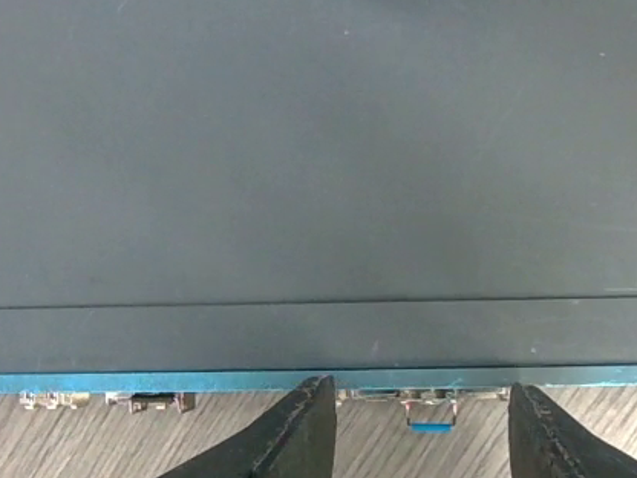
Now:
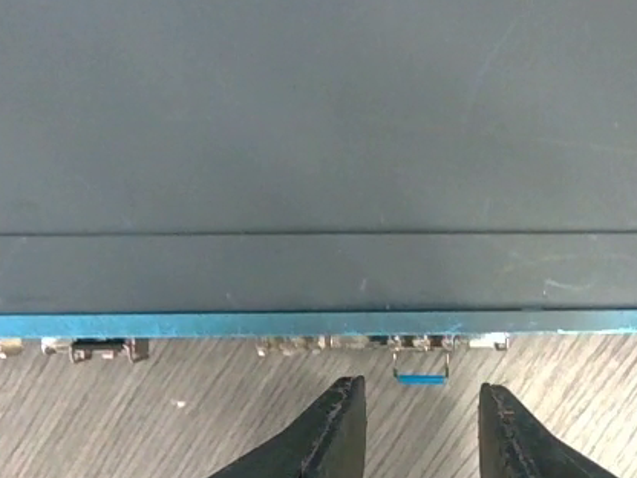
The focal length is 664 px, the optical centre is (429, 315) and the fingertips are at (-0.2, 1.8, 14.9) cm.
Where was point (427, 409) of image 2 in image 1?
[441, 455]
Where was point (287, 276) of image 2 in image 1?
[311, 339]
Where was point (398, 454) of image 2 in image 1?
out of view
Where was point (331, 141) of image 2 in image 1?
[347, 223]
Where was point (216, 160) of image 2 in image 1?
[251, 240]
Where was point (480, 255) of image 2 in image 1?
[475, 319]
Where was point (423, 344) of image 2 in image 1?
[430, 397]
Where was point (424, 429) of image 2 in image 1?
[438, 473]
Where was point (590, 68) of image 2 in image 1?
[569, 155]
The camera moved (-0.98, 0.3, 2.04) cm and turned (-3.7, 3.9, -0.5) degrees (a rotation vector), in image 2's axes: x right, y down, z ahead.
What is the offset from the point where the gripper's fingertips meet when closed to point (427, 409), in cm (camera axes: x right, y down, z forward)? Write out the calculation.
Match in image 1: (441, 455)
Lens distortion: small
Without the rotation = (441, 455) rotated by (3.7, -3.9, 0.5) degrees = (395, 411)
Parallax in x = 395 - 427 = -32 px
Pixels from centre = 395 - 429 = -34 px
Depth = (focal length * move right - pixels from centre * move ahead) / parallax = (664 * (-0.98) - (-34) * 2.04) / (-32) = (-650.72 - (-69.36)) / (-32) = -581.36 / (-32) = 18.2 cm
Right of the camera = (x - centre x) * depth / focal length = (427 - 429) * 18.2 / 664 = -0.1 cm
Down from the camera = (y - centre y) * depth / focal length = (409 - 315) * 18.2 / 664 = 2.6 cm
From the fingertips = (right, down, depth) - fingertips = (-0.1, 2.6, 18.2) - (-0.2, 1.8, 14.9) = (0.1, 0.8, 3.3) cm
Is that point where the fingertips would close? no
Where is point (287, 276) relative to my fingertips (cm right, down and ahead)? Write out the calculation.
Match in image 1: (311, 339)
Lens distortion: small
Without the rotation = (311, 339) rotated by (3.7, -3.9, 0.5) degrees = (264, 295)
Parallax in x = 264 - 287 = -23 px
Pixels from centre = 264 - 429 = -165 px
Depth = (focal length * move right - pixels from centre * move ahead) / parallax = (664 * (-0.98) - (-165) * 2.04) / (-23) = (-650.72 - (-336.6)) / (-23) = -314.12 / (-23) = 13.7 cm
Right of the camera = (x - centre x) * depth / focal length = (287 - 429) * 13.7 / 664 = -2.9 cm
Down from the camera = (y - centre y) * depth / focal length = (276 - 315) * 13.7 / 664 = -0.8 cm
From the fingertips = (right, down, depth) - fingertips = (-2.9, -0.8, 13.7) - (-0.2, 1.8, 14.9) = (-2.7, -2.6, -1.2) cm
Is that point where the fingertips would close? no
